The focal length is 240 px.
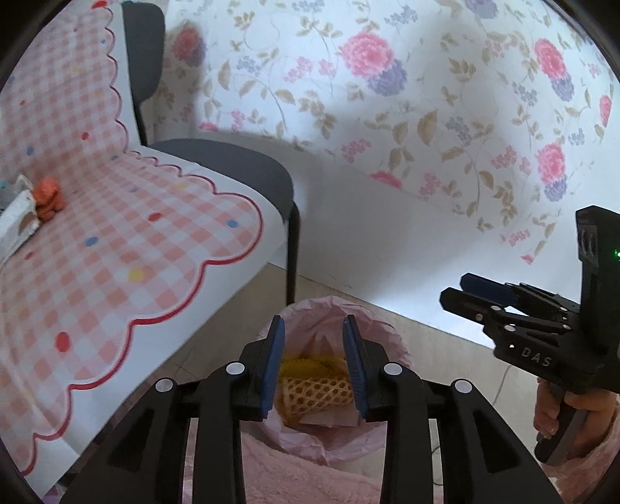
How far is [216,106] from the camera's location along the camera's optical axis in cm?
49.9

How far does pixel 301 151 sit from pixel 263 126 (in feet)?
0.386

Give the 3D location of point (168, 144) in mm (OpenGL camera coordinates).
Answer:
(-254, 213, -331)

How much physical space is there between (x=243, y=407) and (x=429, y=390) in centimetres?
6.3

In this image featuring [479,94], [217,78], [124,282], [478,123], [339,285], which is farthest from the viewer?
[339,285]

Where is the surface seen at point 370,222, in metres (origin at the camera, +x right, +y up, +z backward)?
(0.152, 0.108, -0.601)

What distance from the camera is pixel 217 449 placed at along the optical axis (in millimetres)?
42

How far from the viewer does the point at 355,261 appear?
0.703 meters

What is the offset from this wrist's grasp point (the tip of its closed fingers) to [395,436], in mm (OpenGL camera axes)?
(22, -10, 83)

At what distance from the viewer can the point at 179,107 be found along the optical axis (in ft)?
1.704

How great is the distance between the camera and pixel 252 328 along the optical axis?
2.135 ft

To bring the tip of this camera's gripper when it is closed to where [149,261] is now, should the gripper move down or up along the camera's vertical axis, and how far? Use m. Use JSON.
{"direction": "up", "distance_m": 0.037}

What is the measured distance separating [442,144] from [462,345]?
0.740 meters

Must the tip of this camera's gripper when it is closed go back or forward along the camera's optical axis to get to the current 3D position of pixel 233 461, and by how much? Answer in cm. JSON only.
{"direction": "back", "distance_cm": 9.0}

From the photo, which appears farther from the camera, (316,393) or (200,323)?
(316,393)

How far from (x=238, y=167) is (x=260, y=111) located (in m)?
0.320

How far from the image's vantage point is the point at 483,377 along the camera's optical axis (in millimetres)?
674

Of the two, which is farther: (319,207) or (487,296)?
(319,207)

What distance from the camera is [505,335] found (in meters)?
0.095

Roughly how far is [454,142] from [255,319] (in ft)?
2.258

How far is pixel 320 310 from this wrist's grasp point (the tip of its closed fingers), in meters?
0.280

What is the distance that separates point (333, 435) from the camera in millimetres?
368

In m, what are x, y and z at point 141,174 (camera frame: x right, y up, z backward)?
(-0.236, 0.124, -0.252)

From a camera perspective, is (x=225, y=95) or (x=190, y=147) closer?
(x=190, y=147)

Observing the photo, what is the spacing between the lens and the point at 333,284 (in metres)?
0.796

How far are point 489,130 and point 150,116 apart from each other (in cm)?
95.5

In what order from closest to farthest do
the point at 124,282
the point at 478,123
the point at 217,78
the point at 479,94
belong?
1. the point at 124,282
2. the point at 479,94
3. the point at 478,123
4. the point at 217,78
